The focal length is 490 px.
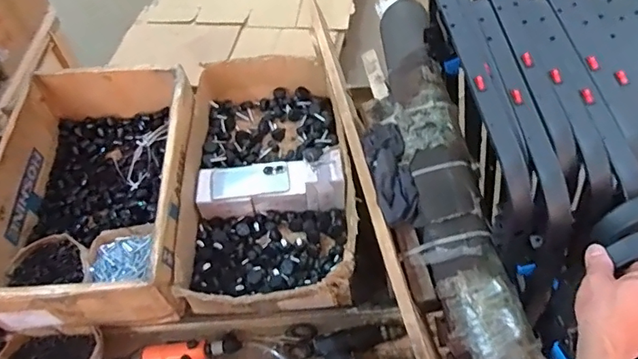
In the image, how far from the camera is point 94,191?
1107 millimetres

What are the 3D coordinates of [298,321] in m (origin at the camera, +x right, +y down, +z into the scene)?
(-0.041, 0.282, 0.967)

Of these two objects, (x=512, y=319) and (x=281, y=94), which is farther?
(x=281, y=94)

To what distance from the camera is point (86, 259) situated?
954mm

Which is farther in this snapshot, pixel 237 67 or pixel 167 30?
pixel 167 30

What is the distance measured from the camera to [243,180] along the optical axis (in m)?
1.044

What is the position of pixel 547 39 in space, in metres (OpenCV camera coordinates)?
(0.377, -0.230, 0.805)

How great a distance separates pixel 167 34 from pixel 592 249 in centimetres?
222.4

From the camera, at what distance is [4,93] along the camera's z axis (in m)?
1.347

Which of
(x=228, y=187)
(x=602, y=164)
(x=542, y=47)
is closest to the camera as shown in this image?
(x=602, y=164)

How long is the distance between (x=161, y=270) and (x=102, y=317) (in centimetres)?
16.8

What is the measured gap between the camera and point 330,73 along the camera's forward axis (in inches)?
42.87

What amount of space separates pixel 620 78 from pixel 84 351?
102.1cm

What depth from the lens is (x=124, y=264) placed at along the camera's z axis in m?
0.927

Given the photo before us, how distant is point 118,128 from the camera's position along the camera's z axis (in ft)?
3.891

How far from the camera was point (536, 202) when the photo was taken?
26.79 inches

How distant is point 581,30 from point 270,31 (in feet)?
5.812

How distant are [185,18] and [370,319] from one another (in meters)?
1.975

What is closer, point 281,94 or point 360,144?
point 360,144

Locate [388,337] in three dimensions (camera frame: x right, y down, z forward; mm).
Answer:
(133, 304, 941)

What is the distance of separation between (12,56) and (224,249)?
0.902m

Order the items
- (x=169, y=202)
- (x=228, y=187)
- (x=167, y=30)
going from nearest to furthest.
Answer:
(x=169, y=202)
(x=228, y=187)
(x=167, y=30)

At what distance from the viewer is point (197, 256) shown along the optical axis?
96.4cm
